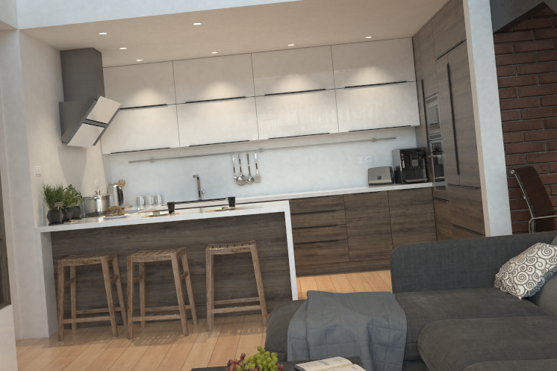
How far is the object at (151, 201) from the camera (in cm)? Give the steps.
Edge pixels: (136, 202), (162, 199)
Real size: about 29.3 cm
Size in pixels = sqrt((162 - 136)^2 + (202 - 199)^2) = 26 px
Focal length: about 660 px
Depth = focal length * real size / size in pixels = 660 * 29.3 / 26 = 743.8 cm
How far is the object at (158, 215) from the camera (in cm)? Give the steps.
Edge pixels: (142, 216), (179, 213)
Real size: about 29.8 cm
Size in pixels = sqrt((179 - 142)^2 + (216 - 213)^2) = 37 px
Depth = focal length * real size / size in pixels = 660 * 29.8 / 37 = 531.6 cm
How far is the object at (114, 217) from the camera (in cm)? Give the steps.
Edge pixels: (99, 217), (132, 216)
Real size: about 26.9 cm
Size in pixels = sqrt((132 - 99)^2 + (217 - 216)^2) = 33 px
Depth = focal length * real size / size in pixels = 660 * 26.9 / 33 = 538.0 cm
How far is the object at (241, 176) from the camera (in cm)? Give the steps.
Edge pixels: (245, 153), (245, 184)
Real size: about 35.1 cm
Size in pixels = 184 - 153 = 31 px
Depth = focal length * real size / size in pixels = 660 * 35.1 / 31 = 747.3 cm
